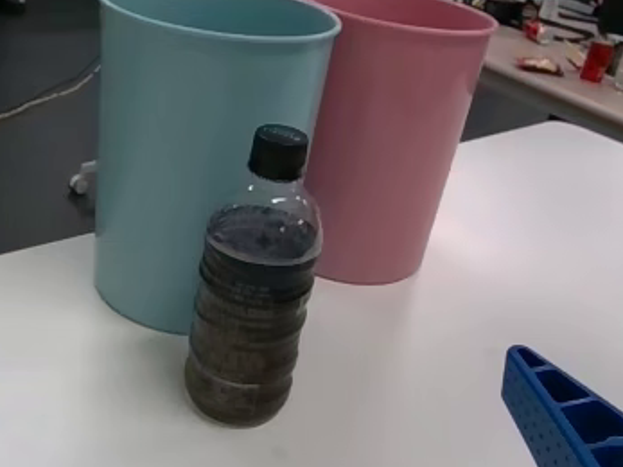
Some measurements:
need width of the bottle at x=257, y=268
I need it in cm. 6.4 centimetres
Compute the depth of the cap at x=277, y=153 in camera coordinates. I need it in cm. 37.6 centimetres
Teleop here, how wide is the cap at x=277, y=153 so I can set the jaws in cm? 2.9 centimetres
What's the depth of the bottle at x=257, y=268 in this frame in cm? 38.4 centimetres
